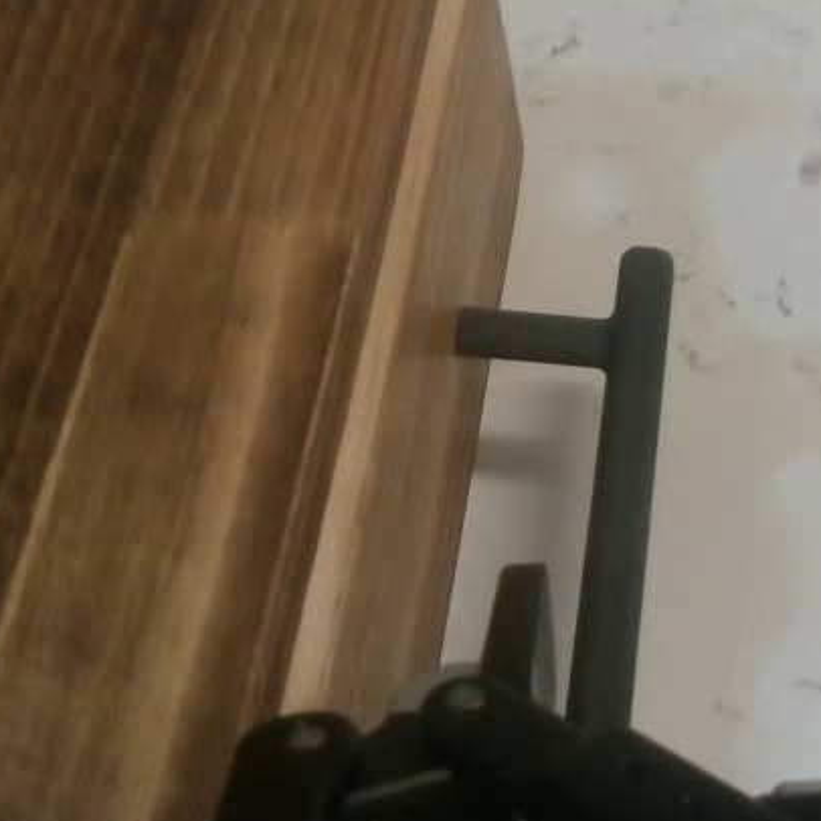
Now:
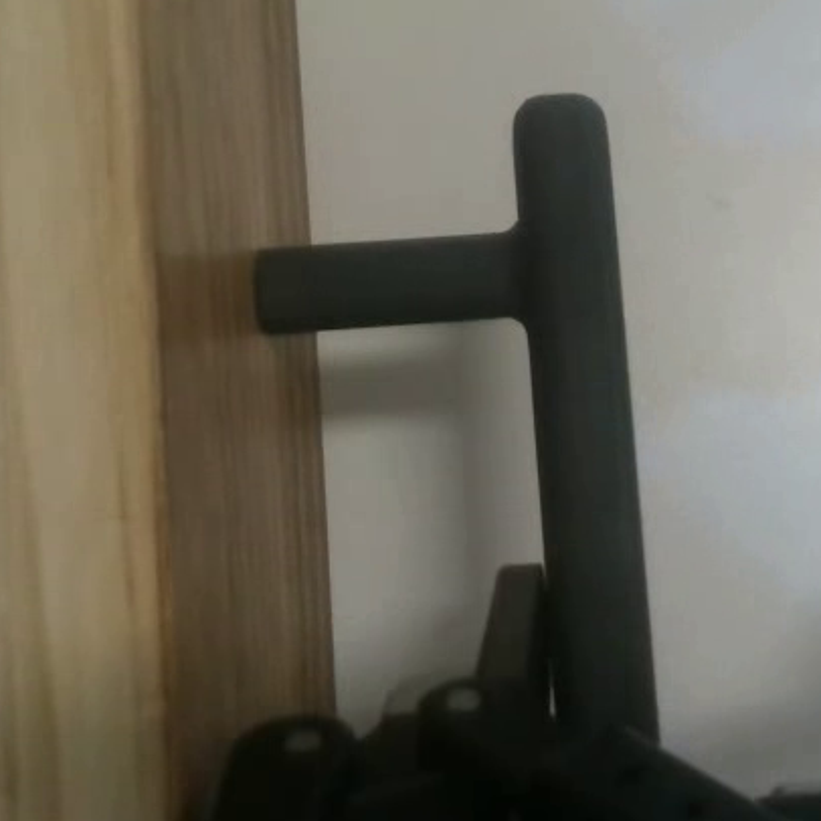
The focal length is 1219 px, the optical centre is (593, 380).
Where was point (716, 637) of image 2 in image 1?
out of view
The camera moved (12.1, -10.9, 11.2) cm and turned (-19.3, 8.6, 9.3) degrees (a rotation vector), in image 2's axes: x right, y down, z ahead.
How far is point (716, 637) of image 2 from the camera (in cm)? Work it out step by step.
In image 1: out of view, so can't triangulate
Depth by eye ≈ 25.0 cm
